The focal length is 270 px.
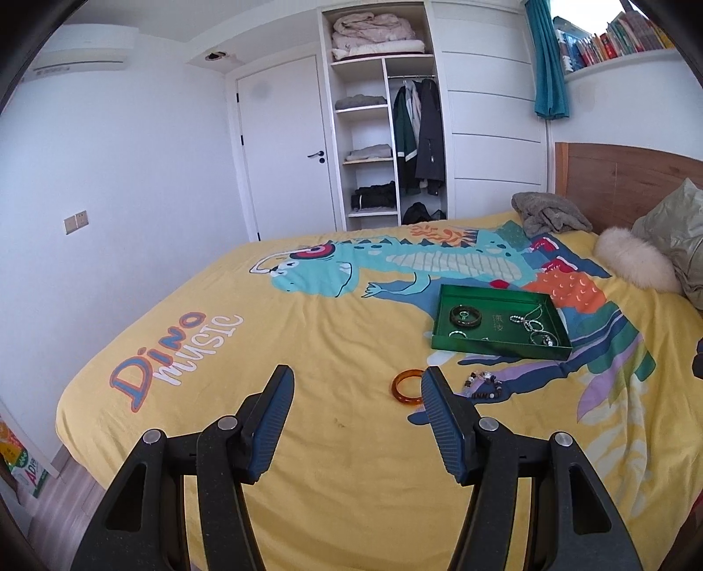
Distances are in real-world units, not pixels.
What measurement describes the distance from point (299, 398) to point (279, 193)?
2336 mm

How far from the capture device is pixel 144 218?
1.34 metres

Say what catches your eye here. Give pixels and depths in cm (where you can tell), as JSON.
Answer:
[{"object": "dark bangle", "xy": [466, 316]}, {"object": "open wardrobe", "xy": [382, 122], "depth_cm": 187.1}, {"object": "white door", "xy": [286, 144], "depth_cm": 210.7}, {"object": "fluffy white cushion", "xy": [633, 263]}, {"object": "amber bangle", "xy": [407, 387]}, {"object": "crumpled grey cloth", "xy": [549, 215], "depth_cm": 81.8}]

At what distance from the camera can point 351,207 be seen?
1938mm

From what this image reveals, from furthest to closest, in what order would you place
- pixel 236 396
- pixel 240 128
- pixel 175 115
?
pixel 240 128
pixel 175 115
pixel 236 396

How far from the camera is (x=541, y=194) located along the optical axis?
0.93m

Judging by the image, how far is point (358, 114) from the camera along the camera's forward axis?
1.63 metres

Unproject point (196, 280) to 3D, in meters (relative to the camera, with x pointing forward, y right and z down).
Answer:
(1.023, -0.700, -0.080)

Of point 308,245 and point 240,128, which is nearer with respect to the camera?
point 308,245

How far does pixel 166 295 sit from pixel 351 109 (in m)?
1.82

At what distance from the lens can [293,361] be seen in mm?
524

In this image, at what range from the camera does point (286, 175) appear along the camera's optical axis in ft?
7.41

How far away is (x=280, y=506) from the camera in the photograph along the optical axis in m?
0.26

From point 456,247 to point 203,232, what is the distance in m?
1.98

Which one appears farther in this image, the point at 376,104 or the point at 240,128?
the point at 240,128

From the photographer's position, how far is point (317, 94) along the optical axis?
72.18 inches

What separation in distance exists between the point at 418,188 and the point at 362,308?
1403 mm

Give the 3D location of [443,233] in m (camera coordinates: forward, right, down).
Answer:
(1.169, 0.392, -0.303)
